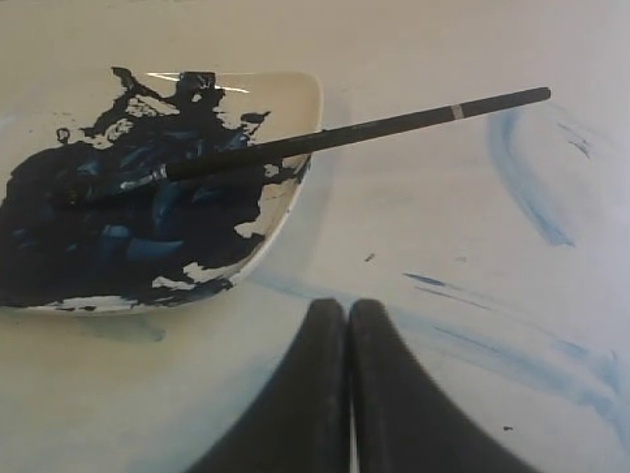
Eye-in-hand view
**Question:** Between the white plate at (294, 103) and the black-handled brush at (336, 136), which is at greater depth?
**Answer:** the white plate

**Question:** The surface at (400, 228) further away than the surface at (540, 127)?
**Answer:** no

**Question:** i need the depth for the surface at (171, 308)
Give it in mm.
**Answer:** about 342 mm

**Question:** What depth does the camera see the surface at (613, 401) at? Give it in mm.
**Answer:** about 279 mm

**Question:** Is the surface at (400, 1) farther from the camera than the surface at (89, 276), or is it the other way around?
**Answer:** the surface at (400, 1)

